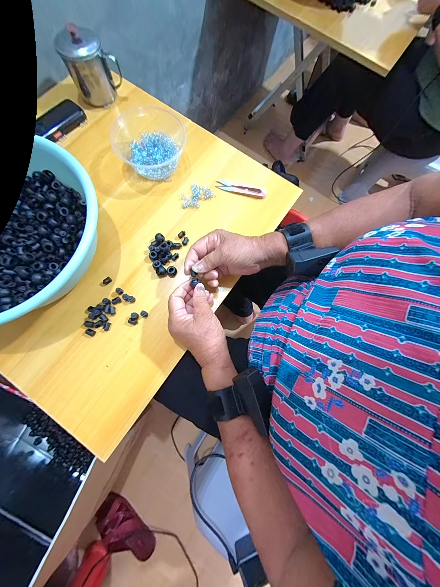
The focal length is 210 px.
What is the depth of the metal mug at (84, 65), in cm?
41.4
